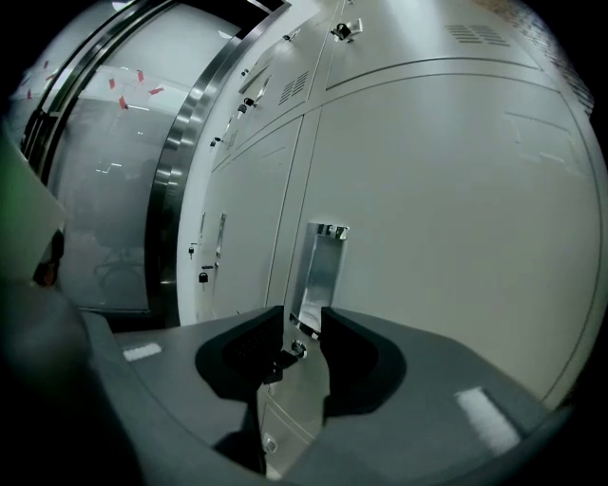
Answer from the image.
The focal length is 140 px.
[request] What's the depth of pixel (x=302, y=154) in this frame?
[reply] 15.4 cm.
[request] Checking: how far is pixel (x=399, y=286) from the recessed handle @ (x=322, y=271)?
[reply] 6.2 cm.
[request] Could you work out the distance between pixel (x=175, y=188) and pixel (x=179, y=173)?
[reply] 6.7 cm.
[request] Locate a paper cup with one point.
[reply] Not visible.
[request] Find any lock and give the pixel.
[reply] (x=296, y=350)
